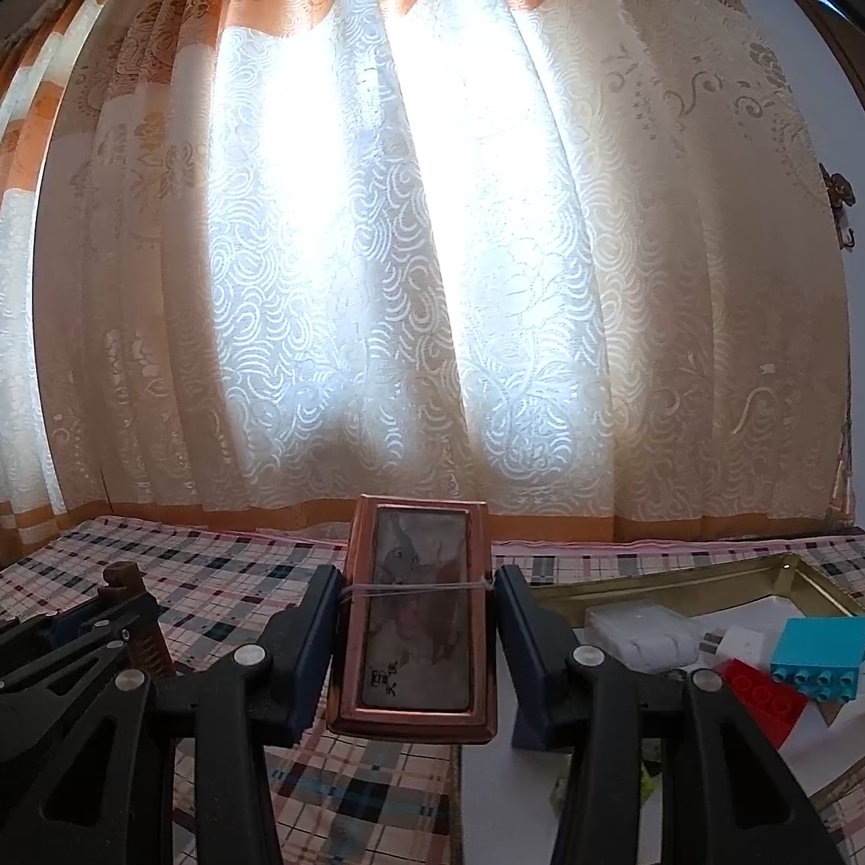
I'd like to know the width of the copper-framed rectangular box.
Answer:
1.6 inches.
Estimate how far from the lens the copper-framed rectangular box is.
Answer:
4.1 inches.
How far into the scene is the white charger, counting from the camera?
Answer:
7.4 inches.
